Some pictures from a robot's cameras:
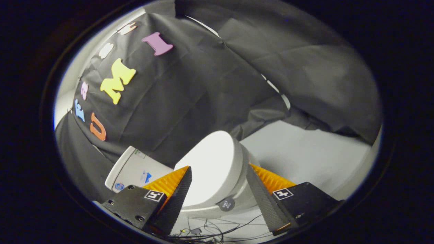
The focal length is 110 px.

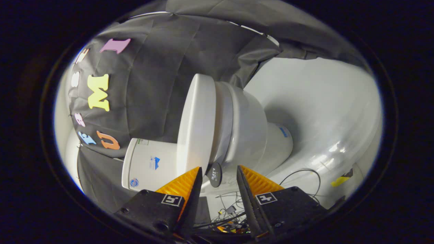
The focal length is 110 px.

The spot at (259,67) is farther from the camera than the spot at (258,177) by 66.7 cm.
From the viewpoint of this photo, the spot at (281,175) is 40.4 cm away.
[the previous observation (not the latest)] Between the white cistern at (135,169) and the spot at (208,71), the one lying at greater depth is the spot at (208,71).
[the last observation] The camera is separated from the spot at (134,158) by 41.7 cm.
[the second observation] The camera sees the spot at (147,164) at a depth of 42.8 cm.
